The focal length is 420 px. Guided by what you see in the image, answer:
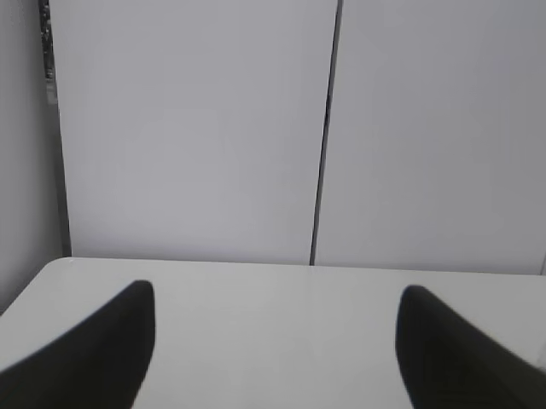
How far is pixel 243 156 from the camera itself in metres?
0.610

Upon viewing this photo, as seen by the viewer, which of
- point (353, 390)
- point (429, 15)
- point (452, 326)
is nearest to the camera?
point (452, 326)

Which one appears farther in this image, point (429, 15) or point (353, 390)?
point (429, 15)

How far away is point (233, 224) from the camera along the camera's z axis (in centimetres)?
64.8

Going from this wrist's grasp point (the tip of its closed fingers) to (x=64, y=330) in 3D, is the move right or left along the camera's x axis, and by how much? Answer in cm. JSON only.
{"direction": "left", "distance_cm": 24.7}

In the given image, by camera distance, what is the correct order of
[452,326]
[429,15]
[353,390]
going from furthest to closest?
[429,15]
[353,390]
[452,326]

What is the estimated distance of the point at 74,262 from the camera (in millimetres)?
641

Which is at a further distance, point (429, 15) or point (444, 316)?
point (429, 15)

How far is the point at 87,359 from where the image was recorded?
7.8cm

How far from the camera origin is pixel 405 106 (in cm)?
59.5

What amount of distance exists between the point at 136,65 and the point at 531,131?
22.34 inches

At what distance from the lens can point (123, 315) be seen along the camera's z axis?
94 mm

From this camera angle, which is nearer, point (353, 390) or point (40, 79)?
point (353, 390)

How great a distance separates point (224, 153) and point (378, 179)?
0.765ft

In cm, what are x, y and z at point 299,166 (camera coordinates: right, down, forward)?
(3.8, -3.5, 61.7)

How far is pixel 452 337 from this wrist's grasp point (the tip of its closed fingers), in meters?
0.047

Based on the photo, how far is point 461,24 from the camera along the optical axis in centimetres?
56.0

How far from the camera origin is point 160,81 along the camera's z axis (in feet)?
1.876

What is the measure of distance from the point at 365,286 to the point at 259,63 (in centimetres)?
35.5

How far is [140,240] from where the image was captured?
0.653 metres

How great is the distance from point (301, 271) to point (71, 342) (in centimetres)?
58.6

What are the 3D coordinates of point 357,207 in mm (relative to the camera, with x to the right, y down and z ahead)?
(131, 26, 648)

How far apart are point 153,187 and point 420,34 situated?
0.430m

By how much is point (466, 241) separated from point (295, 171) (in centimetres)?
30.2

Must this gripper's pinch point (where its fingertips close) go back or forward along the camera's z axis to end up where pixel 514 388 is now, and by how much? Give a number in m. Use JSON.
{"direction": "back", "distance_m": 0.048}

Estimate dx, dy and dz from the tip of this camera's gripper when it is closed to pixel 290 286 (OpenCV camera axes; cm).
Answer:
(2.3, 10.8, 49.1)

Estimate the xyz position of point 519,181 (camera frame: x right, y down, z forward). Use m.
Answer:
(0.373, -0.014, 0.642)
